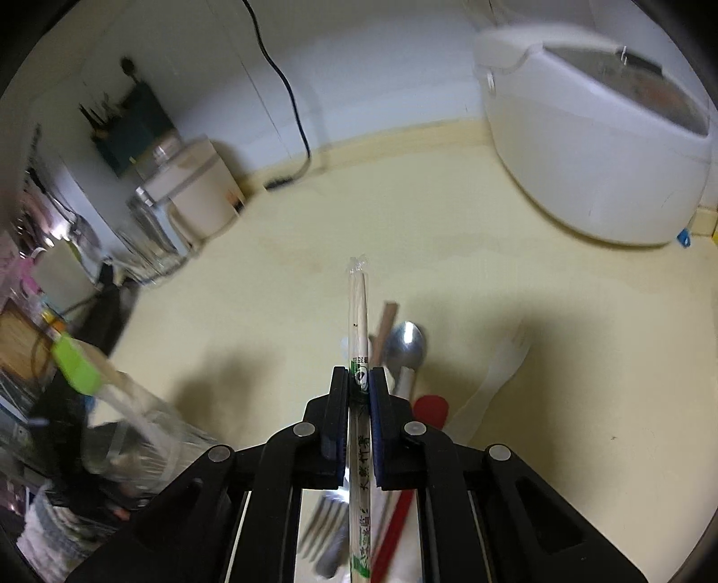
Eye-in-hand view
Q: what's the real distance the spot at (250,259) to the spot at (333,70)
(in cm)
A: about 36.0 cm
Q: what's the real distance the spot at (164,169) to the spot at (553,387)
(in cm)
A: about 59.9 cm
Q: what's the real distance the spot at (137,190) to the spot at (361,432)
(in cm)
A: about 68.1 cm
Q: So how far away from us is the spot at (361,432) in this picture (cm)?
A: about 9.5 cm
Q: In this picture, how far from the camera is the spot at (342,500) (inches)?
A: about 5.9 in
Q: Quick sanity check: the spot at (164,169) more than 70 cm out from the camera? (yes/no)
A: no
